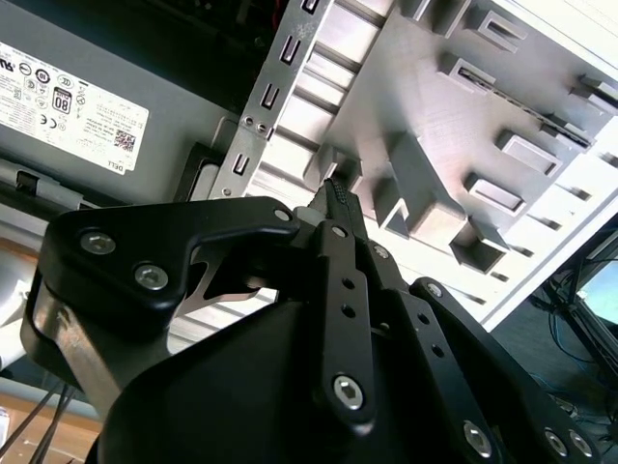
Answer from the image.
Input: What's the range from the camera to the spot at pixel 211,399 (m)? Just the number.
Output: 0.061
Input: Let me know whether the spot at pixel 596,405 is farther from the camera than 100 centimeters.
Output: Yes.
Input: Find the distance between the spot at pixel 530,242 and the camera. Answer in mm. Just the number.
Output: 411
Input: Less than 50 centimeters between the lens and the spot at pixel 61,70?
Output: Yes.
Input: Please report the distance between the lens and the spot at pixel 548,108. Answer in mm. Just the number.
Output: 330
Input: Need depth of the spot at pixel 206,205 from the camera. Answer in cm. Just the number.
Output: 10.4
